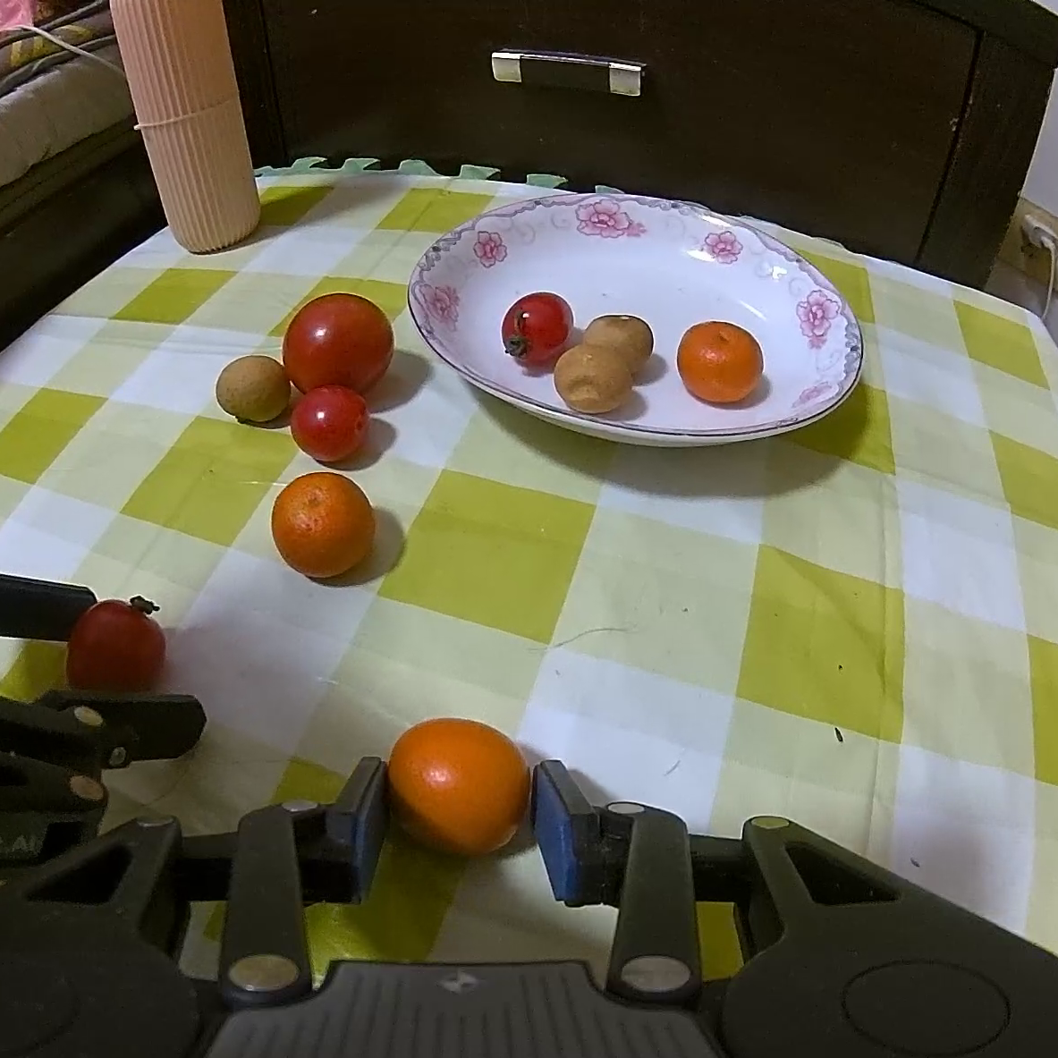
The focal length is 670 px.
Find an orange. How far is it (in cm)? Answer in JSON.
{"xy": [458, 785], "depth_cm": 13.0}
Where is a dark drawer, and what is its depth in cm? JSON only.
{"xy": [677, 99], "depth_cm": 28.3}
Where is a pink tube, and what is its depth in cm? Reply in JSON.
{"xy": [190, 117], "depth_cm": 25.9}
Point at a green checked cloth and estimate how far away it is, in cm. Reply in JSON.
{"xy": [856, 627], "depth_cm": 18.6}
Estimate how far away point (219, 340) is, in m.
0.287
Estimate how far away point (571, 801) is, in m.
0.113
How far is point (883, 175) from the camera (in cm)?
25.8
